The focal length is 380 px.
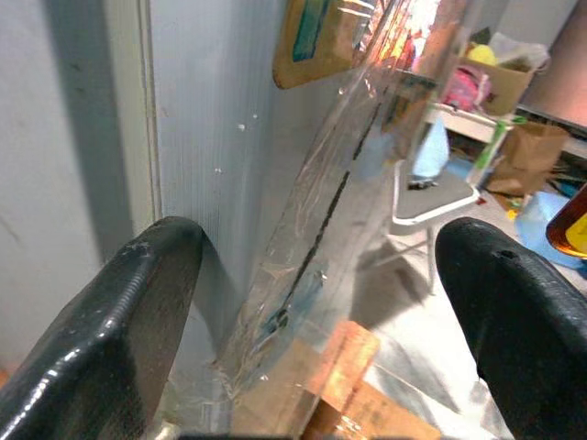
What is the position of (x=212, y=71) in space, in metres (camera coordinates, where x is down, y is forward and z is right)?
(-0.030, 0.074, -0.016)

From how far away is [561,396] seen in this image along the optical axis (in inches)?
2.30

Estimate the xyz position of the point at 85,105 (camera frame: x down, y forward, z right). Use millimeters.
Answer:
(-28, 91, -51)

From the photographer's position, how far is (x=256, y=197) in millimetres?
96

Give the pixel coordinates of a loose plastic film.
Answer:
(321, 230)

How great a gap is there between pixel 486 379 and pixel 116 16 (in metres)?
0.108

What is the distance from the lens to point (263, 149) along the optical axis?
89mm

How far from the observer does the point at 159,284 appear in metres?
0.071

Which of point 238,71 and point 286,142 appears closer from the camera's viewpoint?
point 238,71

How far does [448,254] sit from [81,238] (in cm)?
10.7

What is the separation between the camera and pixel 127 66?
8.1cm

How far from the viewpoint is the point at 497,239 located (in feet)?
0.269

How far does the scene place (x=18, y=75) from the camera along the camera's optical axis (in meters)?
0.091

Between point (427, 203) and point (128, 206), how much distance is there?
90.7 centimetres

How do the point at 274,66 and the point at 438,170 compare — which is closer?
the point at 274,66

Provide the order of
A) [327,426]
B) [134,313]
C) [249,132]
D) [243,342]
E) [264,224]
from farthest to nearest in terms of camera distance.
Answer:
[327,426], [243,342], [264,224], [249,132], [134,313]

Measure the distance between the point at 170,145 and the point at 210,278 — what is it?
39 mm

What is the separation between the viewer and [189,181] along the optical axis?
8.9cm
